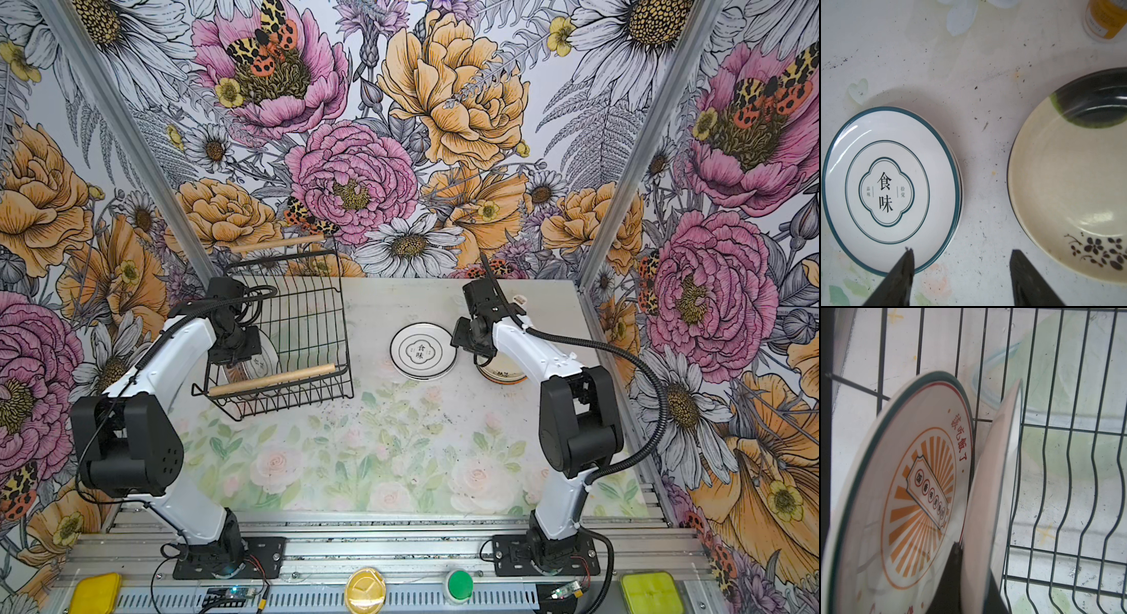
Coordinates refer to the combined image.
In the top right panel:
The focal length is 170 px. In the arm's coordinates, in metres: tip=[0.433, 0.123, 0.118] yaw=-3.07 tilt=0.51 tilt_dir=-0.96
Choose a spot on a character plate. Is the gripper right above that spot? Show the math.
Character plate: at (890, 185)
Where the gripper would land: (986, 206)
Error right in the picture ≈ -0.113 m
Error up in the picture ≈ 0.021 m
Picture right, in the arm's axes = (cos(yaw), sin(yaw)) = (cos(-3.07), sin(-3.07)) = (-0.997, -0.072)
Picture up, in the arm's axes = (-sin(yaw), cos(yaw)) = (0.072, -0.997)
Move = error right × picture right + error up × picture up = -0.113 × (-0.997, -0.072) + 0.021 × (0.072, -0.997) = (0.114, -0.013) m
Goal = tip + move = (0.433, 0.123) + (0.114, -0.013) = (0.547, 0.110) m
Distance to move = √(0.114² + (-0.013)²) = 0.115 m
Lined up (within 0.02 m)? 0.115 ≥ 0.02, so no
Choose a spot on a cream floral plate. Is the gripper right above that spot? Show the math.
Cream floral plate: at (1106, 185)
Where the gripper would land: (986, 206)
Error right in the picture ≈ 0.104 m
Error up in the picture ≈ 0.031 m
Picture right, in the arm's axes = (cos(yaw), sin(yaw)) = (cos(-3.07), sin(-3.07)) = (-0.997, -0.072)
Picture up, in the arm's axes = (-sin(yaw), cos(yaw)) = (0.072, -0.997)
Move = error right × picture right + error up × picture up = 0.104 × (-0.997, -0.072) + 0.031 × (0.072, -0.997) = (-0.101, -0.038) m
Goal = tip + move = (0.433, 0.123) + (-0.101, -0.038) = (0.332, 0.085) m
Distance to move = √((-0.101)² + (-0.038)²) = 0.108 m
Lined up (within 0.02 m)? 0.108 ≥ 0.02, so no
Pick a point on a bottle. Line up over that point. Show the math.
Bottle: at (1106, 18)
Where the gripper would land: (986, 206)
Error right in the picture ≈ 0.103 m
Error up in the picture ≈ 0.159 m
Picture right, in the arm's axes = (cos(yaw), sin(yaw)) = (cos(-3.07), sin(-3.07)) = (-0.997, -0.072)
Picture up, in the arm's axes = (-sin(yaw), cos(yaw)) = (0.072, -0.997)
Move = error right × picture right + error up × picture up = 0.103 × (-0.997, -0.072) + 0.159 × (0.072, -0.997) = (-0.091, -0.166) m
Goal = tip + move = (0.433, 0.123) + (-0.091, -0.166) = (0.342, -0.043) m
Distance to move = √((-0.091)² + (-0.166)²) = 0.189 m
Already lined up (within 0.02 m)? 0.189 ≥ 0.02, so no
